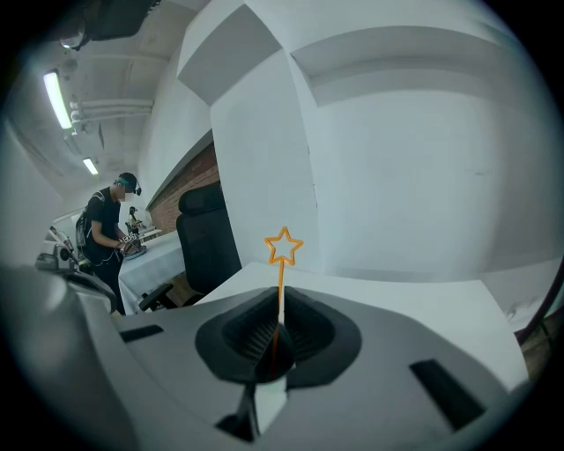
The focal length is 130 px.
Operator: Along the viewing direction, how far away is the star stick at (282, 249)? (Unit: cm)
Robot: 45.0 centimeters
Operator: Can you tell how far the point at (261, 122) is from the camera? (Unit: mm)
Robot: 348 millimeters
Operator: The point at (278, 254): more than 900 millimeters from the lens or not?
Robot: No
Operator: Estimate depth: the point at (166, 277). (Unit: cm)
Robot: 79.4 centimeters
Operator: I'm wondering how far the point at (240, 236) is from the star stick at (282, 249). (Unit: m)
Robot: 0.219 meters
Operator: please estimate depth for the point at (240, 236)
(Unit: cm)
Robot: 56.3 centimeters
